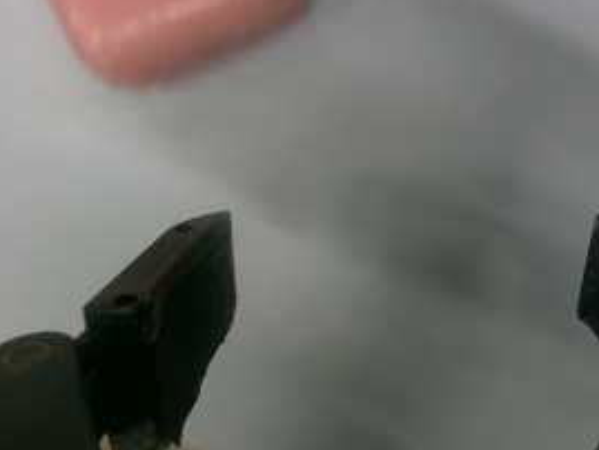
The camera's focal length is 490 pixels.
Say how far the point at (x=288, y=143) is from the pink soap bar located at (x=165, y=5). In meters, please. 0.047 m
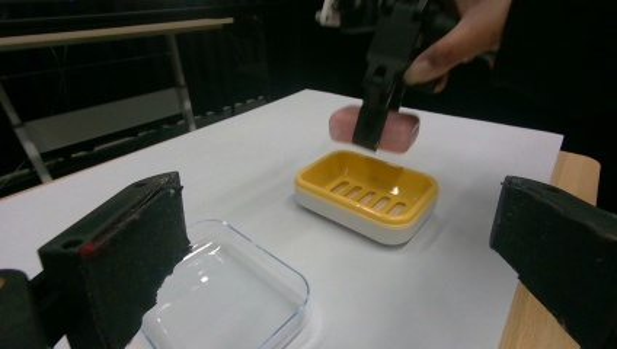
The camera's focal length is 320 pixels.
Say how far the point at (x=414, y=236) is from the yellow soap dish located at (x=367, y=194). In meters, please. 0.070 m
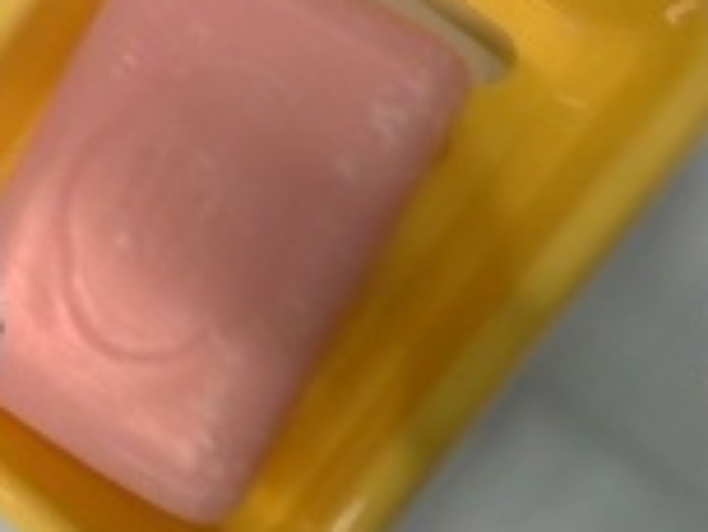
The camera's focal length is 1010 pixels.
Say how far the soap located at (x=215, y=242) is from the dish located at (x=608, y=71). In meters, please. 0.068 m
